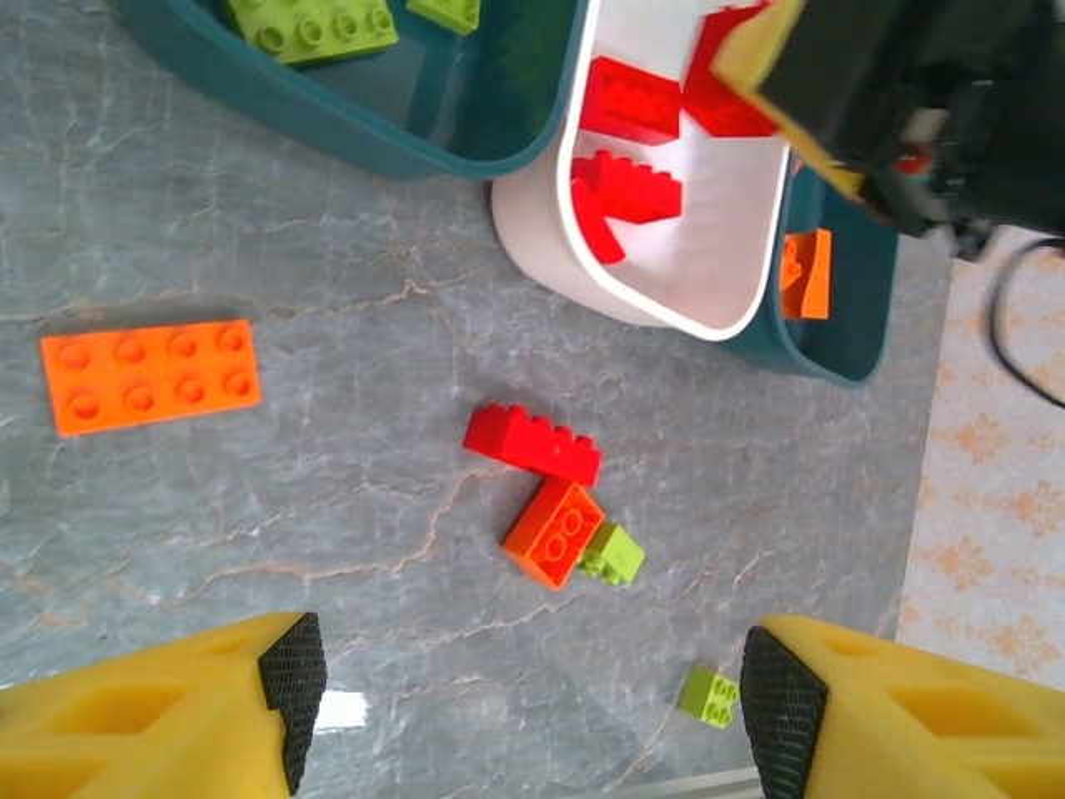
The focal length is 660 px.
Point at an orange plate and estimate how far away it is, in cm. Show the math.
Location: (148, 375)
Opposite edges: (144, 329), (159, 421)
Apparent size = √((159 − 144)² + (421 − 329)²) = 93 px
Actual size ≈ 3.1 cm
Distance = focal length × actual size ÷ apparent size = 660 × 3.1 ÷ 93 = 22.0 cm
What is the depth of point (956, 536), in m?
0.71
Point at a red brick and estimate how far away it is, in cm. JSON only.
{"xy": [531, 443], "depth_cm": 30.4}
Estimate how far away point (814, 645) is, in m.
0.08
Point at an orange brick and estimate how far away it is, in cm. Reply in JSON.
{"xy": [804, 272], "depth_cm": 46.5}
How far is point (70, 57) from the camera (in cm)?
20.9
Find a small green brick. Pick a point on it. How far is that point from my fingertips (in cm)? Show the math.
Where the fingertips would meet: at (532, 643), depth ≈ 9.4 cm
Small green brick: at (709, 691), depth ≈ 43.4 cm
Forward = object depth − fingertip depth = 43.4 − 9.4 = 34.0 cm
Right of the fingertips ≈ 12.2 cm
Down from the fingertips ≈ 15.9 cm
Distance = √(forward² + right² + down²) = √(34.0² + 12.2² + 15.9²) = 39.5 cm
